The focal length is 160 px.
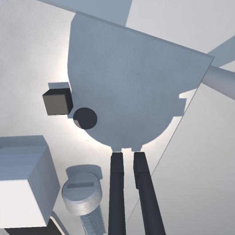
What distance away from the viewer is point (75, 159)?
16.5 centimetres

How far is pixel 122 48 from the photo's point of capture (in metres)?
0.119

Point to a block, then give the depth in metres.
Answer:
(58, 101), 0.119 metres

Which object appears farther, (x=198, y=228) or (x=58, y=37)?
(x=198, y=228)

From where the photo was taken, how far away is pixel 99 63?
0.404 feet

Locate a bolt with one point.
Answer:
(85, 202)

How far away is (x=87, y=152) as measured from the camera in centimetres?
16.2

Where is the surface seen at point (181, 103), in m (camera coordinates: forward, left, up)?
(0.139, -0.056, 0.012)

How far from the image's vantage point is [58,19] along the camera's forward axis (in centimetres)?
11.0

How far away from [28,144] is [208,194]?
1657 millimetres

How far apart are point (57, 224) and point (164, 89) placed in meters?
0.211

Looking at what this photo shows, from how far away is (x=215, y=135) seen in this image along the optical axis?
1.122 m

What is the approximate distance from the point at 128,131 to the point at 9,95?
107 millimetres

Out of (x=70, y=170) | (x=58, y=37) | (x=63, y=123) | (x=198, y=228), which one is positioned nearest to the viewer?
(x=58, y=37)

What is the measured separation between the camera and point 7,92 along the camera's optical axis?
0.132 meters

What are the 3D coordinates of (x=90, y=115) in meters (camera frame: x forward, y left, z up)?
(0.141, 0.024, 0.001)

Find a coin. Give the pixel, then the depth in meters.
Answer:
(85, 118), 0.142 meters

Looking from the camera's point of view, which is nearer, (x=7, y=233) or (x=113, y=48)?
(x=113, y=48)

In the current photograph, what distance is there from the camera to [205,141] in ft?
3.756

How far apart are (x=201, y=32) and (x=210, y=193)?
1292 millimetres
